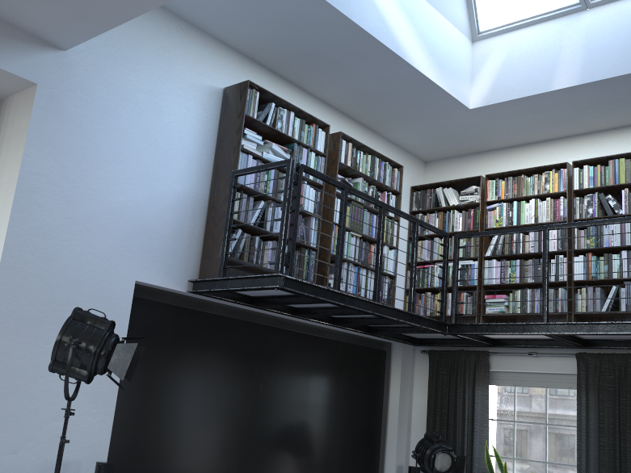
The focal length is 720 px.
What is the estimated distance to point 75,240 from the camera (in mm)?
4722

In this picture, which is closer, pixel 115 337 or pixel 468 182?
pixel 115 337

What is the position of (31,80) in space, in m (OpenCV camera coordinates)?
(-1.82, -1.00, 4.58)

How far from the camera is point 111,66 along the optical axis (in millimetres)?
5047

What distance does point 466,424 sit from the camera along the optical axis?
23.0ft

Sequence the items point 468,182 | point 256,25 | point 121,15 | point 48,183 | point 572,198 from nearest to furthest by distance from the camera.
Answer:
point 121,15 < point 48,183 < point 256,25 < point 572,198 < point 468,182

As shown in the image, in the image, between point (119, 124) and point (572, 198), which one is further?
point (572, 198)

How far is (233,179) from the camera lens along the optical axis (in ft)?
17.7

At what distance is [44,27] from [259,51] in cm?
196

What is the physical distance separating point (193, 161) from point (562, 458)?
4255 mm

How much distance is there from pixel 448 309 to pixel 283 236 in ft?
9.56

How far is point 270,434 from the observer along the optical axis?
240 inches

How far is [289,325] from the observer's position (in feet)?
21.0

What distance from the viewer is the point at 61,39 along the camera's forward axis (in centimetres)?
464

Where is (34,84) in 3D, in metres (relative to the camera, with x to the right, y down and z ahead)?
(-1.82, -0.99, 4.62)

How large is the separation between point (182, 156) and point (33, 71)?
1.28 metres

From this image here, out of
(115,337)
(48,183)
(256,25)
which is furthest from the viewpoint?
(256,25)

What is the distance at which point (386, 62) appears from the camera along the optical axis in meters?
5.98

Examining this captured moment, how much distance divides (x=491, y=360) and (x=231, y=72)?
3.74m

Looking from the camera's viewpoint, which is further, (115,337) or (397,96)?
(397,96)

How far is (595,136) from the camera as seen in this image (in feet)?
22.8

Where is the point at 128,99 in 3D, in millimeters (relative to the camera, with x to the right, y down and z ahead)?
(-1349, -986, 5133)

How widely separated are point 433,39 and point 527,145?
1790mm
